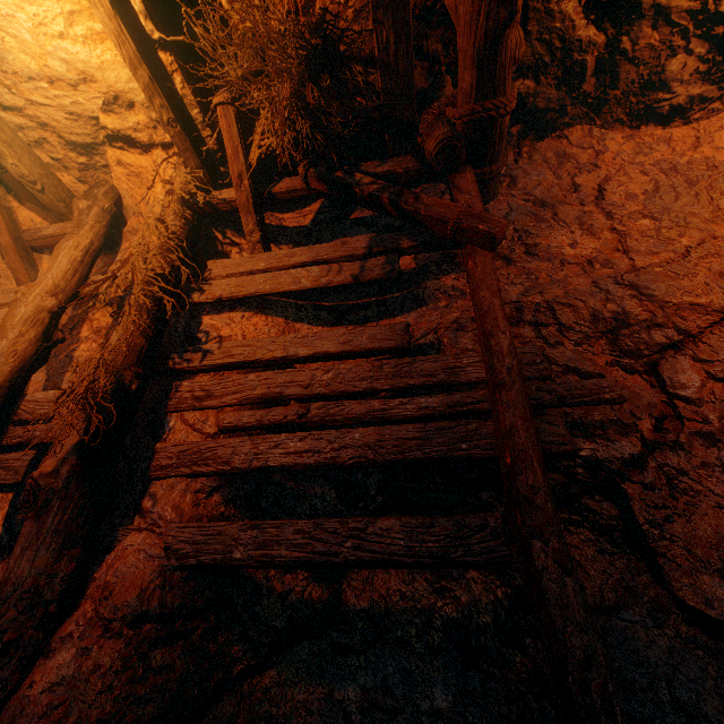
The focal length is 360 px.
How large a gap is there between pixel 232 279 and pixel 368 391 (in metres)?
1.72

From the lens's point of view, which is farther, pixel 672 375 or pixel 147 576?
pixel 672 375

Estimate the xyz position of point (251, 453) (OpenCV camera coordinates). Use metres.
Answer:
(-0.72, 0.59, 2.36)

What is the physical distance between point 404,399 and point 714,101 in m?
4.01

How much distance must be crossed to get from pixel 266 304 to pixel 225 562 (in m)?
2.11

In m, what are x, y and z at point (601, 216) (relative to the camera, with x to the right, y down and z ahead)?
(2.14, -1.30, 3.23)

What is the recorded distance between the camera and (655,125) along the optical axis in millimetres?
3449

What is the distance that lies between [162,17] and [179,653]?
13.6 feet

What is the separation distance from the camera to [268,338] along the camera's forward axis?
9.22 feet

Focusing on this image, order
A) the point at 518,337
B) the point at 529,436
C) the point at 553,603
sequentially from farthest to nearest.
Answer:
the point at 518,337 > the point at 529,436 > the point at 553,603

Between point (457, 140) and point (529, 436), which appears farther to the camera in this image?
point (457, 140)

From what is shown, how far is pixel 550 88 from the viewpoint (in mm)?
3295

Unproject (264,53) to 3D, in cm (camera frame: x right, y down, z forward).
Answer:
(-79, -249, 292)

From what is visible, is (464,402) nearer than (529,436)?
No

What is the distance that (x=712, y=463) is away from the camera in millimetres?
2105

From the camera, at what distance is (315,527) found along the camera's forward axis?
2035 mm

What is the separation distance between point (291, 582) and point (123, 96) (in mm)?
4335

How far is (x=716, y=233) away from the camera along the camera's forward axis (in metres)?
2.91

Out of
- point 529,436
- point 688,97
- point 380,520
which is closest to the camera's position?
point 529,436

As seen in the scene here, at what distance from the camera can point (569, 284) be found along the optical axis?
2932 millimetres

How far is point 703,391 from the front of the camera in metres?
2.28

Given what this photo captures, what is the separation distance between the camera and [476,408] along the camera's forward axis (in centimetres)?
225

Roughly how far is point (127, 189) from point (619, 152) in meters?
5.12
